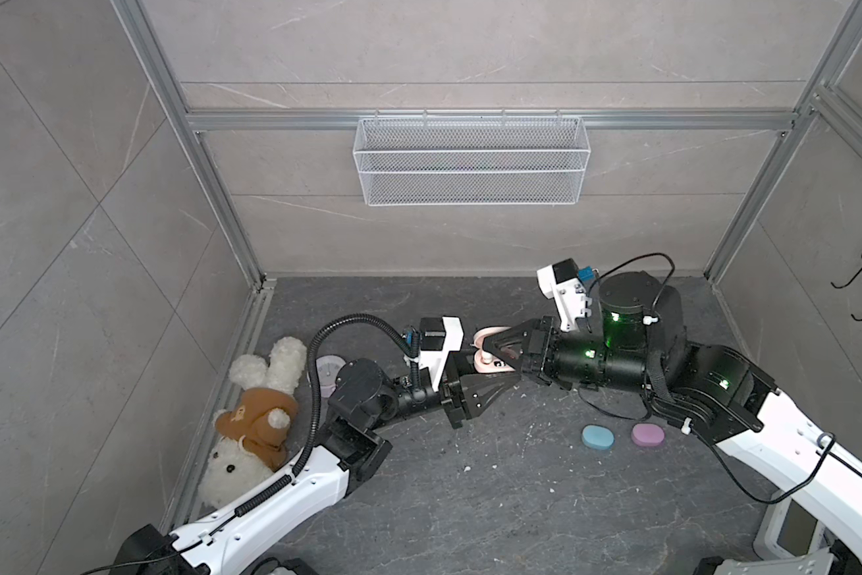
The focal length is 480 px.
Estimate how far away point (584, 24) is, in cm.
81.6
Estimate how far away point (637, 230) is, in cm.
117.0
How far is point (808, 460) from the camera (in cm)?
40.7
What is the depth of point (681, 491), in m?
0.885
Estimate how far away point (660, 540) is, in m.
0.828
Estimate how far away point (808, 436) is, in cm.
41.8
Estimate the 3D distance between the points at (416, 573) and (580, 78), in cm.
92.1
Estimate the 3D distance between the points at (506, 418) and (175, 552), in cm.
64.7
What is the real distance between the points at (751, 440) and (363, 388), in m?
0.385
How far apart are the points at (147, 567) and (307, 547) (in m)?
0.415
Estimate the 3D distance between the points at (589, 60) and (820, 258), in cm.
58.6
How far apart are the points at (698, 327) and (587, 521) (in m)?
0.557
